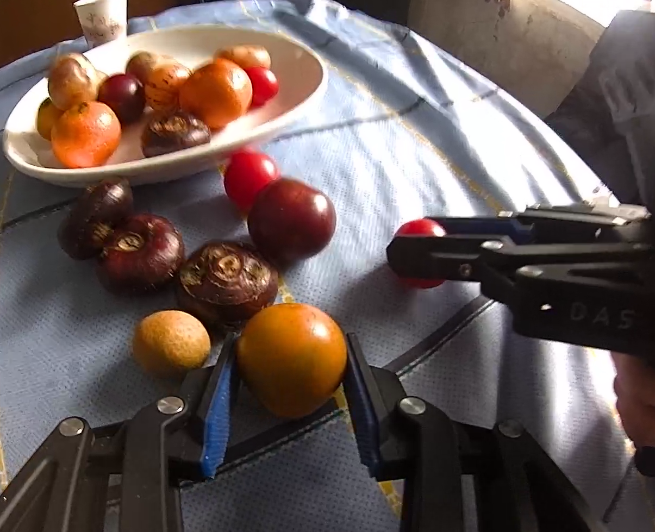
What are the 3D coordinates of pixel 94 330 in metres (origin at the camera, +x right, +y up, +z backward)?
(-0.102, -0.029, -0.120)

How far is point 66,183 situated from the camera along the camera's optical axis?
0.135 meters

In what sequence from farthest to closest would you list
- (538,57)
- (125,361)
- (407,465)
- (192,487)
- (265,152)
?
(538,57) → (265,152) → (125,361) → (192,487) → (407,465)

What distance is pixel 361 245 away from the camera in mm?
176

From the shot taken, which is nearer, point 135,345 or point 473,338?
point 135,345

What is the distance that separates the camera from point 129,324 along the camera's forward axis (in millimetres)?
126

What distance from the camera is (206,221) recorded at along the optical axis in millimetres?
165

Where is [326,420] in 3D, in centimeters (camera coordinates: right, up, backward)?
(0.1, -6.0, -12.0)

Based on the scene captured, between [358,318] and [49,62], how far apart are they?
1.716ft

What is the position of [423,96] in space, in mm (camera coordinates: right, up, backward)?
(91, 153, -269)

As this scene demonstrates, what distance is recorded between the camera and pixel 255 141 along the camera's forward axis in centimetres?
16.3

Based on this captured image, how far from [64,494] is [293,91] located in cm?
26.4

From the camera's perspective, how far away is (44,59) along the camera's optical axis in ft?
0.927

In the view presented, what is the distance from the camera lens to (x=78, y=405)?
10.0 cm

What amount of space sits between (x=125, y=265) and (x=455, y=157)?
23.1 centimetres

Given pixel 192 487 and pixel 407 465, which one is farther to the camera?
pixel 192 487

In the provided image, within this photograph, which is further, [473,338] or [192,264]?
[473,338]

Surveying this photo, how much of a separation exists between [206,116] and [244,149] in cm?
4.5

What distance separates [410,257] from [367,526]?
110mm

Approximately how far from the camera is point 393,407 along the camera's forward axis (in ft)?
0.266

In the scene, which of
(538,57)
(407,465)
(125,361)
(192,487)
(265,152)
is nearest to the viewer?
(407,465)

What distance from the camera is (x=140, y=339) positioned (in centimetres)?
10.3

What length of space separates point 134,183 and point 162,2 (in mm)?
1179
